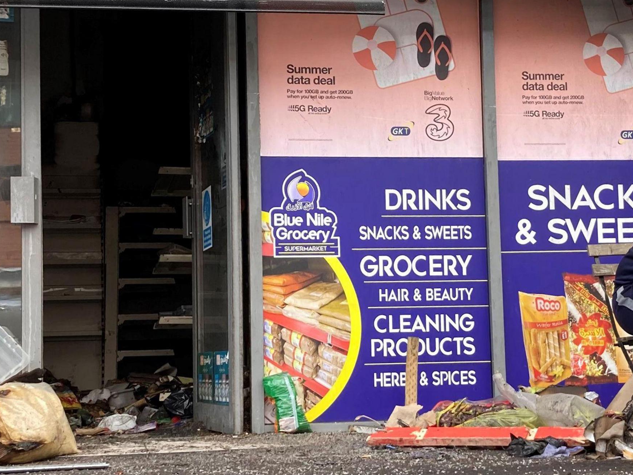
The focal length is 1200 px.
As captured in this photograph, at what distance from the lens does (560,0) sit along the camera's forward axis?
7.43 metres

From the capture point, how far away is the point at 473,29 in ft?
24.1

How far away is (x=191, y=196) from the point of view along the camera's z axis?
8371mm

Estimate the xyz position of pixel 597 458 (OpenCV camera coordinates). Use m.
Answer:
(1.27, 1.00, 5.37)

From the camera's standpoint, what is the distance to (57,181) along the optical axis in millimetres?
10065

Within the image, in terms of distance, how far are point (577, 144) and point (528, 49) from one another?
67 cm

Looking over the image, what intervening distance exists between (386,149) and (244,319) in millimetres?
1315

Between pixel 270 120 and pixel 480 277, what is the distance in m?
1.57

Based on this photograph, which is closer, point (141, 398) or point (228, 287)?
point (228, 287)

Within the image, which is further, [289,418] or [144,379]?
[144,379]

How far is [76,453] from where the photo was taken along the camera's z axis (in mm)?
6310

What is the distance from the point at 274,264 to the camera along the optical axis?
7057mm

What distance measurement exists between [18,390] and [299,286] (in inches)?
69.8

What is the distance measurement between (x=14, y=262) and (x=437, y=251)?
7.96 feet

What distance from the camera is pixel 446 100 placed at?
23.9 ft

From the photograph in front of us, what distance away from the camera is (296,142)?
7121 millimetres

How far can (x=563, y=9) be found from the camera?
7427 mm

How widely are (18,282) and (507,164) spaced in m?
2.93

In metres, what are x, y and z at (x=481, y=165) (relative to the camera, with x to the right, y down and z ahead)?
(1.01, -0.44, 7.27)

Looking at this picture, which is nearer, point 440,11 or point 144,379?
point 440,11

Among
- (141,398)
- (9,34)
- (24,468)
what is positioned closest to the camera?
(24,468)

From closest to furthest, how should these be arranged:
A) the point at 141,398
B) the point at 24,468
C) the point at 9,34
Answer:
the point at 24,468 < the point at 9,34 < the point at 141,398

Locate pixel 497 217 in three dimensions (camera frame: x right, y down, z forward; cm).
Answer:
(109, -12, 719)
